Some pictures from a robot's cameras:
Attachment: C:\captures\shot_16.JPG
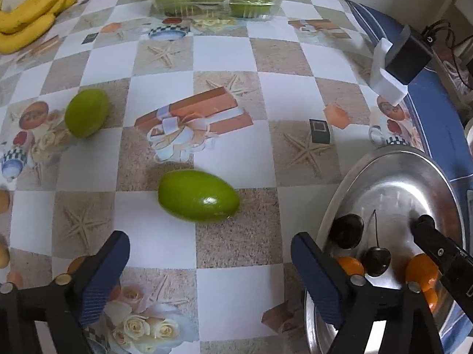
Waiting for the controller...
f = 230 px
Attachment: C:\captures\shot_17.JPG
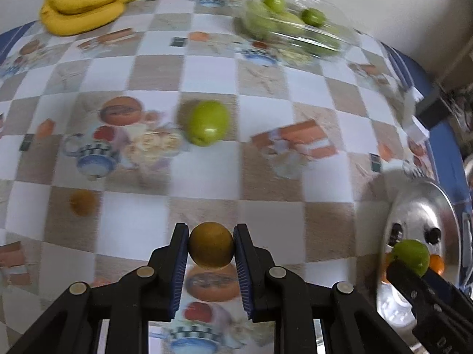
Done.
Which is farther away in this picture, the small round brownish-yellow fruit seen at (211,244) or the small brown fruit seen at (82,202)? The small brown fruit.
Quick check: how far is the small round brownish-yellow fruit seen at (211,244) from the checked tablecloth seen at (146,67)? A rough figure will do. 24 cm.
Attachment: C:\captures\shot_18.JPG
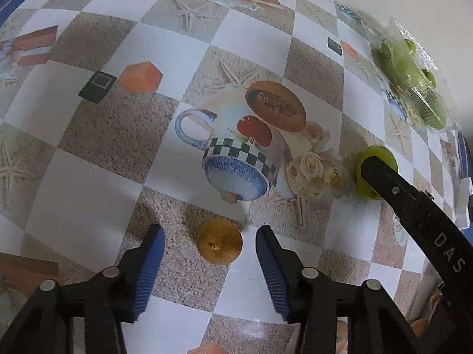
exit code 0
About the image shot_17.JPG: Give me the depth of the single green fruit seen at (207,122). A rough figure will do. 20 cm.
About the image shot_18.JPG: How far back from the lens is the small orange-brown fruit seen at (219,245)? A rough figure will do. 11 cm.
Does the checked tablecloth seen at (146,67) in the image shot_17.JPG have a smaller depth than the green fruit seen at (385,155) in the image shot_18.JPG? No.
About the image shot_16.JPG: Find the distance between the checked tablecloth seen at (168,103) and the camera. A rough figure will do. 20 cm.
